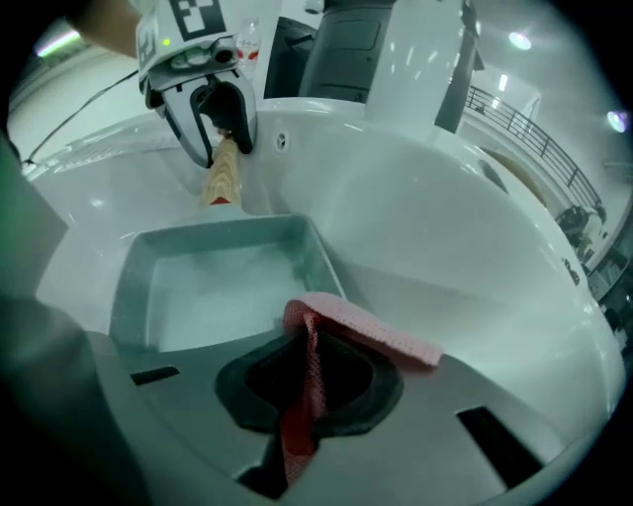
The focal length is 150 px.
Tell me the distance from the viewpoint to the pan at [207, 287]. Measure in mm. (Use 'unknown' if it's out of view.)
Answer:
roughly 109 mm
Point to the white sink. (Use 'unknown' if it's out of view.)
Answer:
[445, 246]
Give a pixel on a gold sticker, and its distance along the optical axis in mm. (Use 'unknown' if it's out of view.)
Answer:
unknown
